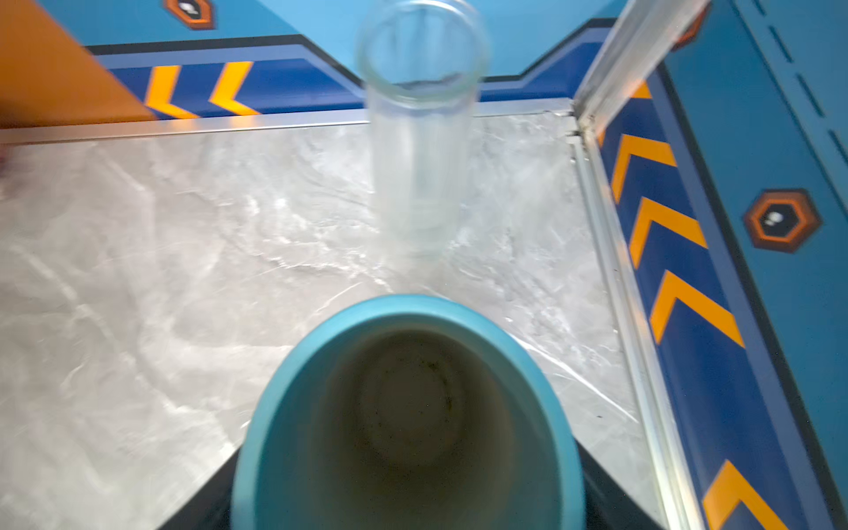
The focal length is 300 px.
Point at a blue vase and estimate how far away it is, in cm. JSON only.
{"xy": [469, 446], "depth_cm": 12.4}
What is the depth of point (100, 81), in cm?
35.3
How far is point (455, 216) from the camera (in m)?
0.332
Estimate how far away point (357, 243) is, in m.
0.328
